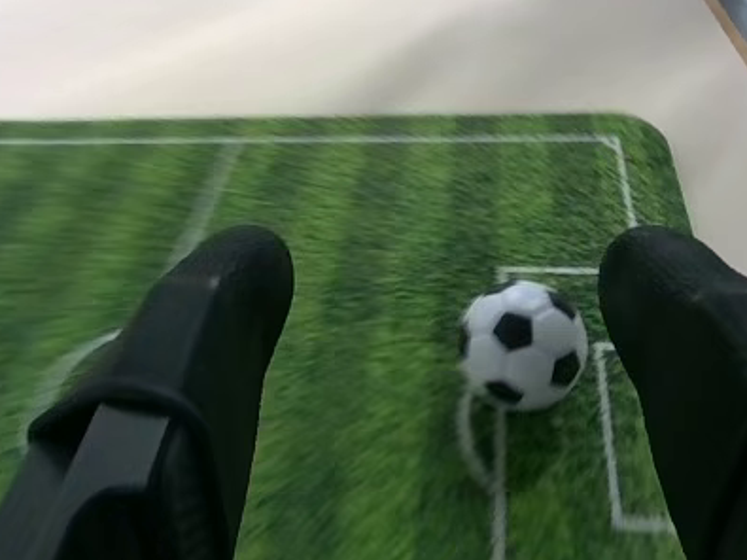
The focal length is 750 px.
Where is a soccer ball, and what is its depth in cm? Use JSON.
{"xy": [522, 341], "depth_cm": 13.6}
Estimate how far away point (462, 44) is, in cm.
26.7
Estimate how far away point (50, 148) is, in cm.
24.6
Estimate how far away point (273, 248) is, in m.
0.11
